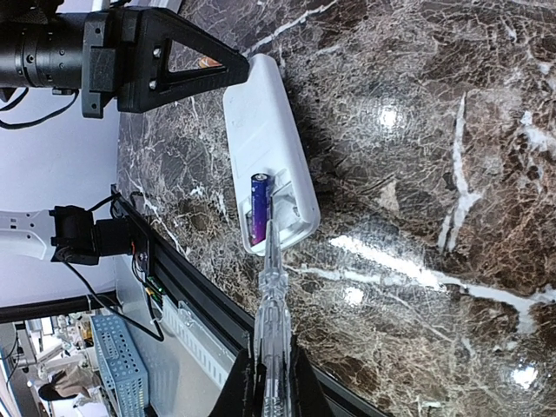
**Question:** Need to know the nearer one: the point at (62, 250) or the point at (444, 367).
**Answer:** The point at (444, 367)

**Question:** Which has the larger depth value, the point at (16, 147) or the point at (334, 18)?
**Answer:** The point at (16, 147)

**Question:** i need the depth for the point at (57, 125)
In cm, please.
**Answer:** 49.4 cm

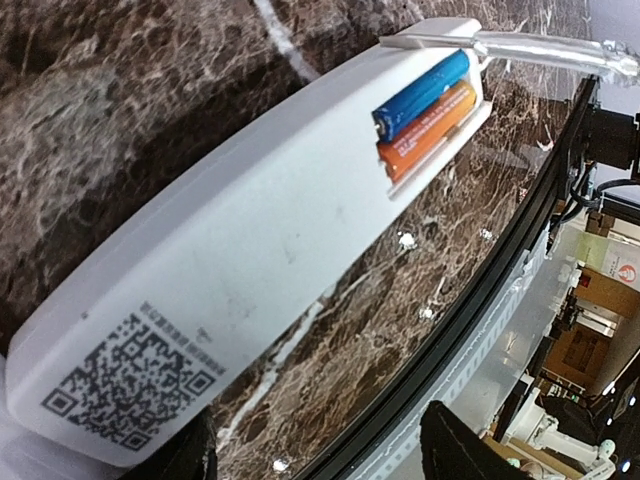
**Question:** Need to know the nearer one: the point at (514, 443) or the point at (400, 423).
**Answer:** The point at (400, 423)

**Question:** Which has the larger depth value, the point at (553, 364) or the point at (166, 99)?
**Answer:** The point at (553, 364)

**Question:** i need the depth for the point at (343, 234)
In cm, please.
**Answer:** 7.2 cm

